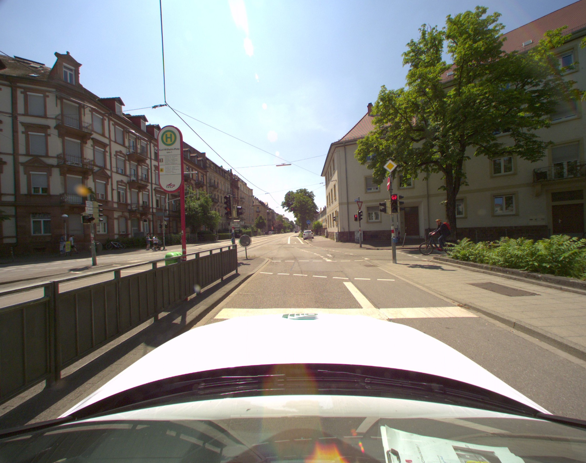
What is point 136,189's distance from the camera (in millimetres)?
29559

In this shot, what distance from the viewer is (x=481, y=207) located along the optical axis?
57.9 ft

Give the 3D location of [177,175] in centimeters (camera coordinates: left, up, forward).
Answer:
(250, 111, 457)

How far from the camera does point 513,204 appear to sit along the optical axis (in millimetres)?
16599

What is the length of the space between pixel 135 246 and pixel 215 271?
2602 cm

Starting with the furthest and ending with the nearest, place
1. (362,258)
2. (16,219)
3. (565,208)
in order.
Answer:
(16,219) > (565,208) > (362,258)

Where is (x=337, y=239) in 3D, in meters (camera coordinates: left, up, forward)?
(-4.35, -1.00, 23.85)

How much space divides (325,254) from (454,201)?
44.0ft

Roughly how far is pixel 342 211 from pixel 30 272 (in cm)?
2187

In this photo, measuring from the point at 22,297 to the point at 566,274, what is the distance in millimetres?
13561

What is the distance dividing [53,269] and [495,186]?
2869 cm

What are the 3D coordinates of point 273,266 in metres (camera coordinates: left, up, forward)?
(1.02, -1.58, 9.62)

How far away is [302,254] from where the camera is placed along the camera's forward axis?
14.0 m

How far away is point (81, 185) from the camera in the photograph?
73.2ft

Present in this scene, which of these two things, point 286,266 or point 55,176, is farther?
point 55,176

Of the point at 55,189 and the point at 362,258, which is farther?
the point at 55,189

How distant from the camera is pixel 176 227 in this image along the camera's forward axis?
38405 millimetres

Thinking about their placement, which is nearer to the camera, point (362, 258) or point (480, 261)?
point (480, 261)

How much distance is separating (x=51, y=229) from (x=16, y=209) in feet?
9.82

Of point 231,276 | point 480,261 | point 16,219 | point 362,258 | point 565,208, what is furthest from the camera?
point 16,219

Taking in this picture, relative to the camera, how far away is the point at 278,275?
7.67 meters

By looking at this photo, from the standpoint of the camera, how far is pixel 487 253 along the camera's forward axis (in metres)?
7.36

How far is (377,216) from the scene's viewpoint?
22.4 metres
